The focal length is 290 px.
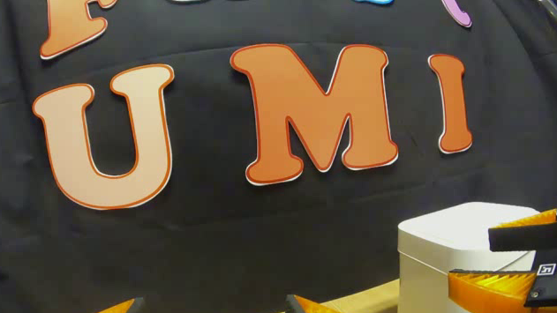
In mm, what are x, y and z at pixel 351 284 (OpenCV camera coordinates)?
(174, 304, 545)

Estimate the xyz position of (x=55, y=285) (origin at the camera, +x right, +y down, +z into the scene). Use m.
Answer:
(-0.426, 0.288, 0.370)

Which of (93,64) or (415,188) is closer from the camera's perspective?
(93,64)

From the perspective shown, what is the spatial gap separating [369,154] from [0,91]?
73.0 centimetres

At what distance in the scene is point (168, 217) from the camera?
1.487 feet

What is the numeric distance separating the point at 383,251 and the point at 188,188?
17.26 inches

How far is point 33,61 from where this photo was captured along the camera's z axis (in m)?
0.368

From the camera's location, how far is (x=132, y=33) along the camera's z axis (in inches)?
16.42

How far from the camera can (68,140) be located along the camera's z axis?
1.304 ft

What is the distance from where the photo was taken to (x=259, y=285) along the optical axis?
50.4cm

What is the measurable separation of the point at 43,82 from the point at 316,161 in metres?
0.541

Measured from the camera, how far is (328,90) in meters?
0.501

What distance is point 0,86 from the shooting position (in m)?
0.325

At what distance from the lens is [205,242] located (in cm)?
47.2

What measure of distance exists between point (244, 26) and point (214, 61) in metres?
0.096

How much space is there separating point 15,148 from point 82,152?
6.01 inches

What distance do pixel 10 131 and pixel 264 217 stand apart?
20.69 inches

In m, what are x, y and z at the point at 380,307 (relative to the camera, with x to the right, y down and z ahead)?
(0.240, 0.346, 0.496)

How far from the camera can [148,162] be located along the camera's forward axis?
0.437 m

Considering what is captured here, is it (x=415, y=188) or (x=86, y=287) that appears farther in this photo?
(x=415, y=188)

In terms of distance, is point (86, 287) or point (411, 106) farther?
point (411, 106)
